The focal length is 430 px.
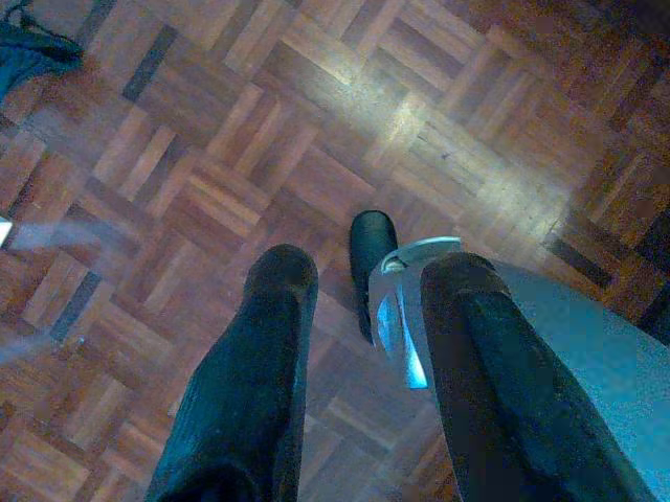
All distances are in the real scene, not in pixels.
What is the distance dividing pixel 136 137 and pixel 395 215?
398mm

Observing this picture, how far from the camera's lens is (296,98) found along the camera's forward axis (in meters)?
0.606

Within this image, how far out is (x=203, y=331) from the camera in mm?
652

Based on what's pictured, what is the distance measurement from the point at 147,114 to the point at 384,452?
2.066 feet

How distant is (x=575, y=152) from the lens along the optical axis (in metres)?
0.608

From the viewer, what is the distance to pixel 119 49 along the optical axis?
23.65 inches

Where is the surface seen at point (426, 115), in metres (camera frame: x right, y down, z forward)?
(0.132, -0.199, 0.606)

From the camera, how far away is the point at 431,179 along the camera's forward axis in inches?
24.28

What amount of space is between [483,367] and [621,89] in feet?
2.322

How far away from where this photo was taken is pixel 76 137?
2.029 feet

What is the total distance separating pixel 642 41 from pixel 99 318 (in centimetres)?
90.1

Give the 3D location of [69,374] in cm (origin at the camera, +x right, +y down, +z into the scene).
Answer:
(-42.2, 19.3, 66.5)

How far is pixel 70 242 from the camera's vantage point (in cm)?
64.2

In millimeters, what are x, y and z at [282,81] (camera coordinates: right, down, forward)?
(-77, -248, 603)

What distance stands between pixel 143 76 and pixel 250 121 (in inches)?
6.57

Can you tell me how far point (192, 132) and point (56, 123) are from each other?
0.202 m

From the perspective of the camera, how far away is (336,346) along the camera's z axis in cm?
64.3

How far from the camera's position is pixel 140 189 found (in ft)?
2.059
